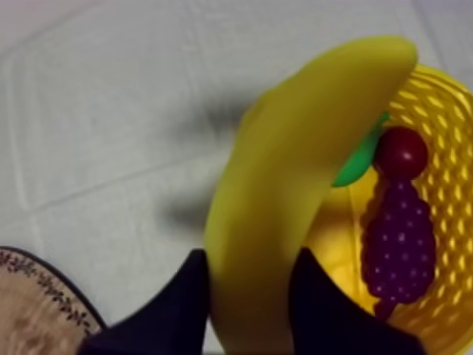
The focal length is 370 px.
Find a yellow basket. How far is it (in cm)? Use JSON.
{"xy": [434, 107], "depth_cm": 27.1}
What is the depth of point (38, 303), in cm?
33.2
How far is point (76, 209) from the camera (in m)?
0.342
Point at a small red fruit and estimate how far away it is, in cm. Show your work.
Position in the image: (401, 160)
Edge pixels: (400, 178), (402, 126)
Size in pixels = sqrt((402 - 400)^2 + (178 - 126)^2) = 52 px
True size: about 4.3 cm
Distance from the camera = focal length * true size / size in pixels = 370 * 4.3 / 52 = 30.6 cm
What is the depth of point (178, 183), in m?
0.339
